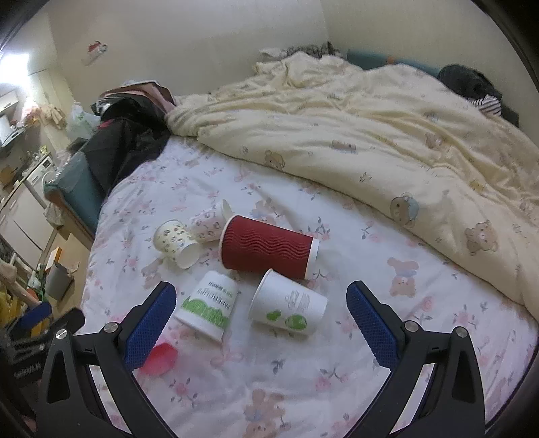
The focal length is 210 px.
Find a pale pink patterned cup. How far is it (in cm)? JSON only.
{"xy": [209, 224], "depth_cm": 34.2}
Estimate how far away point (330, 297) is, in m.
0.259
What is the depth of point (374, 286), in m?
0.246
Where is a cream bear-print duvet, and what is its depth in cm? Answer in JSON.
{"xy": [371, 135], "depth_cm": 39.1}
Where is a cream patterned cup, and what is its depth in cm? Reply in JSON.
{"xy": [175, 243], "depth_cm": 32.0}
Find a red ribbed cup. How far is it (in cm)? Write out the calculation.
Location: (268, 251)
Edges: (220, 238), (314, 264)
Span in the image = sqrt((314 - 220)^2 + (264 - 238)^2) = 98 px
True span ≈ 13.0 cm
Distance = focal length * true span / span in the image = 210 * 13.0 / 98 = 27.9 cm
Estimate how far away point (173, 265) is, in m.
0.356
